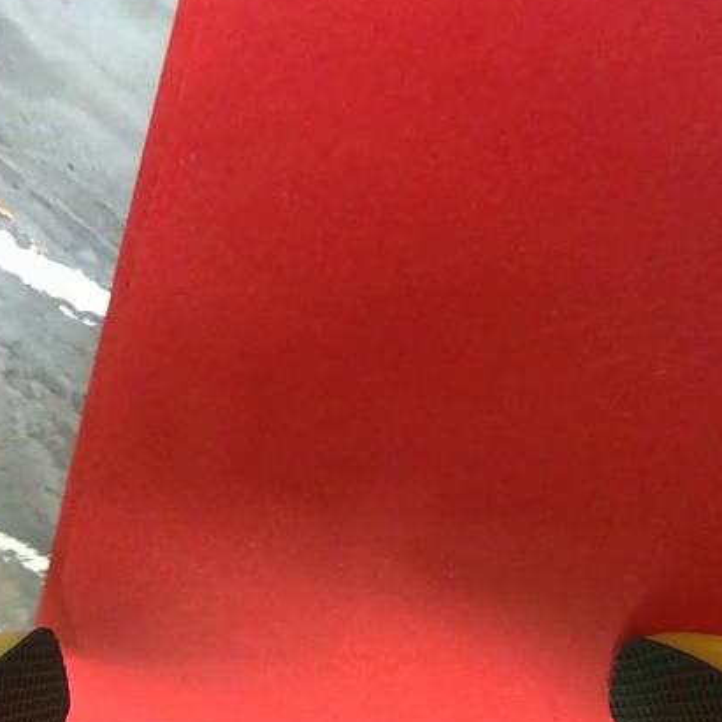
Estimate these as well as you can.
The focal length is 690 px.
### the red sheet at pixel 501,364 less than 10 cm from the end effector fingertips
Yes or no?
Yes.

